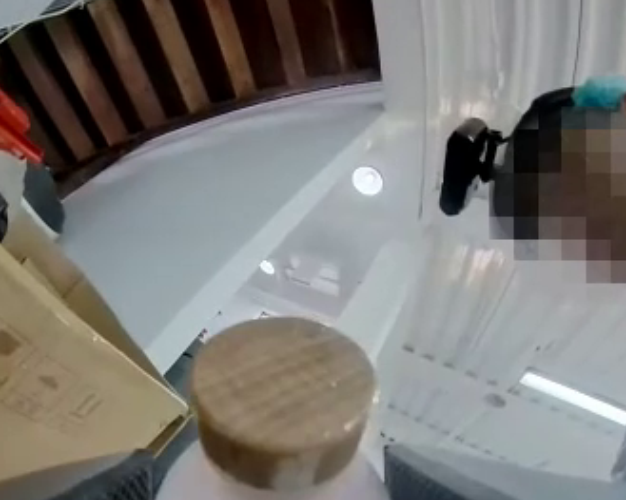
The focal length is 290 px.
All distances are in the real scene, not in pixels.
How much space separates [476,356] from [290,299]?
15.632ft

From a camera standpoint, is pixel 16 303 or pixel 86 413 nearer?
pixel 16 303

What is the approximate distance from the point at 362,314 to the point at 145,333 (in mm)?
1222

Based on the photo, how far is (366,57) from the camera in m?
1.40

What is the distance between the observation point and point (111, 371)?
24.7cm

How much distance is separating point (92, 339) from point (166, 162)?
144.8cm

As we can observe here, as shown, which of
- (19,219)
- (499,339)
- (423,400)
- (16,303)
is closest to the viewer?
(16,303)

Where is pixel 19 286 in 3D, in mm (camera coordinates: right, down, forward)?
(-237, 16, 166)

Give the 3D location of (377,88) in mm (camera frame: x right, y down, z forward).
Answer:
(392, -967, 1681)

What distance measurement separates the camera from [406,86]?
128.3 centimetres

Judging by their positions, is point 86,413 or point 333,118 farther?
point 333,118

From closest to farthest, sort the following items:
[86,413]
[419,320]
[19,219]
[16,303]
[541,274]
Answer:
[16,303] → [86,413] → [19,219] → [541,274] → [419,320]

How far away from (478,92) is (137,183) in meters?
1.72

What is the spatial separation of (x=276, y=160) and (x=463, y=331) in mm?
2244

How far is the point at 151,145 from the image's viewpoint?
1.84 metres

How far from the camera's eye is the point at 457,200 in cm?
29.0

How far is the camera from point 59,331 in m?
0.20

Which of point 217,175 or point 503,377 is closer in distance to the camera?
point 217,175

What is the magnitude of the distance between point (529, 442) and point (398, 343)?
88.08 inches

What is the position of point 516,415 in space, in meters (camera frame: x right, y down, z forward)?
(2.366, 1.710, 2.587)

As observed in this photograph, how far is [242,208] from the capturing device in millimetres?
885

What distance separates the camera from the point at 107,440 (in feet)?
0.84

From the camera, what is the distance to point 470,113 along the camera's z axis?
1400 mm
